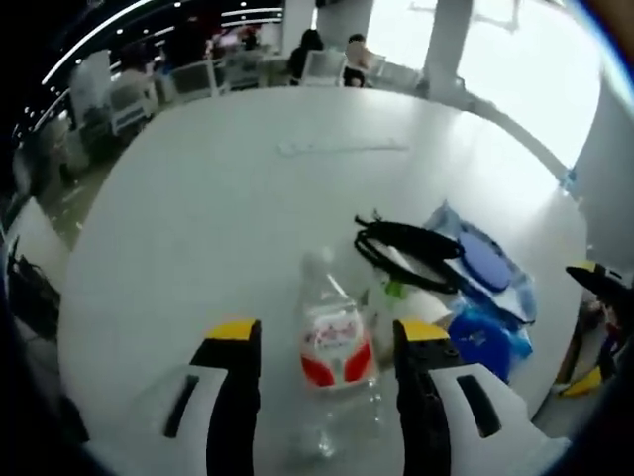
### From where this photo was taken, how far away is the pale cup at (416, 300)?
about 13.4 centimeters

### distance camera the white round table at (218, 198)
about 26.3 centimeters

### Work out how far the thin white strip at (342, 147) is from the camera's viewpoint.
about 38.2 centimeters

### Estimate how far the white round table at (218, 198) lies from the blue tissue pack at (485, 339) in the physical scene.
about 36.3 centimeters

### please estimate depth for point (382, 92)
about 84.6 centimeters

